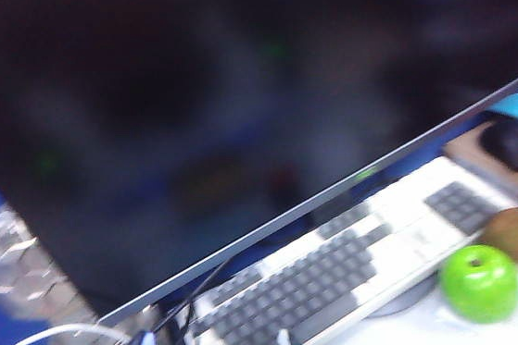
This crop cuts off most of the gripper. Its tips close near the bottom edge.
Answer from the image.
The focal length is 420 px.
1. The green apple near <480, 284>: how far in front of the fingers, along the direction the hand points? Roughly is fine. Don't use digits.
twenty-six centimetres
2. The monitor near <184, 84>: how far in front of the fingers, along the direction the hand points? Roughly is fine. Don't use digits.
twenty-five centimetres
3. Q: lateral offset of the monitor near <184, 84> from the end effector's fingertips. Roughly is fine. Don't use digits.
left: five centimetres
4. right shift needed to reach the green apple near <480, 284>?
yes
